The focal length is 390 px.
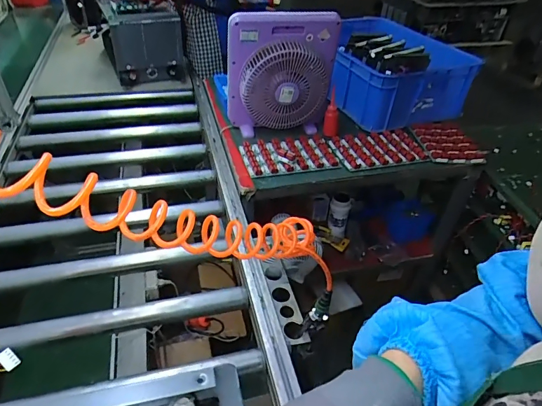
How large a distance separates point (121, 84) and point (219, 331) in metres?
0.991

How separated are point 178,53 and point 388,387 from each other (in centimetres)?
152.6

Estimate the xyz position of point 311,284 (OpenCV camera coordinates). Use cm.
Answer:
(15.5, 31.2, 149.3)

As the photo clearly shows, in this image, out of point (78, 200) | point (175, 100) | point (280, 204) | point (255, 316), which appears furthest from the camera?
point (175, 100)

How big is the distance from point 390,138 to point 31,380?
142.4cm

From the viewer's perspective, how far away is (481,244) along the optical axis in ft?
4.156

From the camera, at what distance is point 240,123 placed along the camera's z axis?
1.223m

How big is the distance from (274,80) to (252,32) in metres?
0.137

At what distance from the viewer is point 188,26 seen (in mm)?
1519

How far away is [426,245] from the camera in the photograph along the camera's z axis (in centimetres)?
142.2

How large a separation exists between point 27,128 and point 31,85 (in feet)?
1.271

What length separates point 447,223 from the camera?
4.726 ft

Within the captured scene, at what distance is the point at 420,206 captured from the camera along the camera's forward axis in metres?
1.583

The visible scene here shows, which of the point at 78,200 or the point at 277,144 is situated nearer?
the point at 78,200

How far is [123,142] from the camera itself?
1.357 metres

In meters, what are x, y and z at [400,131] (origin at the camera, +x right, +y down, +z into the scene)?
(0.410, -0.227, 1.254)

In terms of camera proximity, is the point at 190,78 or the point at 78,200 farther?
the point at 190,78

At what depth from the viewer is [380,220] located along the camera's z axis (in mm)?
1525

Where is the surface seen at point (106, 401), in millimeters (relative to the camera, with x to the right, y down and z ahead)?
(-110, 133, 258)

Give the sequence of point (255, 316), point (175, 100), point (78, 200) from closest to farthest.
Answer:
point (78, 200), point (255, 316), point (175, 100)

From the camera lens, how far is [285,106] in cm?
116.2

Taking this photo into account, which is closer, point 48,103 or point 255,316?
point 255,316

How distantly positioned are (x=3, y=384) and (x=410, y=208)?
153.8cm
